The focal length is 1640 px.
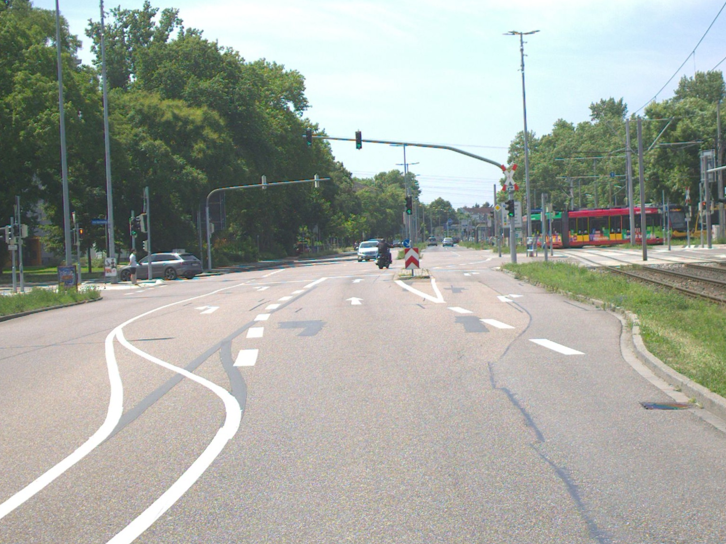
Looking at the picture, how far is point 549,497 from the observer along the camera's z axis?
968 centimetres

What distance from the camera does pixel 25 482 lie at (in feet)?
35.7

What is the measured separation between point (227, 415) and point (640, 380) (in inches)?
184

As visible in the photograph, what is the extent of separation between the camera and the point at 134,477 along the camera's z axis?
1078cm

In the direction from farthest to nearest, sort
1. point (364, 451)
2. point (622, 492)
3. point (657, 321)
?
1. point (657, 321)
2. point (364, 451)
3. point (622, 492)

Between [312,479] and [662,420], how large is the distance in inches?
161

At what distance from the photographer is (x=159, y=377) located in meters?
19.1

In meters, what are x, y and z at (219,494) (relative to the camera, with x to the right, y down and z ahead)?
(-0.87, 1.34, 9.95)

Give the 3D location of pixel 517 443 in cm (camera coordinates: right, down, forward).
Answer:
(117, 128, 1234)

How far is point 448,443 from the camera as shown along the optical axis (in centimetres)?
1239

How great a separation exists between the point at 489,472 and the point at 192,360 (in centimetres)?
1129

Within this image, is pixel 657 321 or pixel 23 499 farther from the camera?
pixel 657 321

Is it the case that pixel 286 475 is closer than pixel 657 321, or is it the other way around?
pixel 286 475

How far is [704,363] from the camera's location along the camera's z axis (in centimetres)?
1778

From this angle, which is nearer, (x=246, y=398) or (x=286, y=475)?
(x=286, y=475)

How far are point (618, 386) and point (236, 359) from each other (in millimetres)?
6413

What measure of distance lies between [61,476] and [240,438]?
2160mm

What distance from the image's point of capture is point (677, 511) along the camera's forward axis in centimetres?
912

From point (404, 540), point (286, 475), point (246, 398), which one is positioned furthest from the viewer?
point (246, 398)

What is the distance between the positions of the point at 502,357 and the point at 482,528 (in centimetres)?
1186

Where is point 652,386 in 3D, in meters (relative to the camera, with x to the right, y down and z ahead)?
(2.87, 1.13, 16.23)

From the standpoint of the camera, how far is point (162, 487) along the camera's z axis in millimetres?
10432

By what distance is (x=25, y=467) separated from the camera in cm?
1148
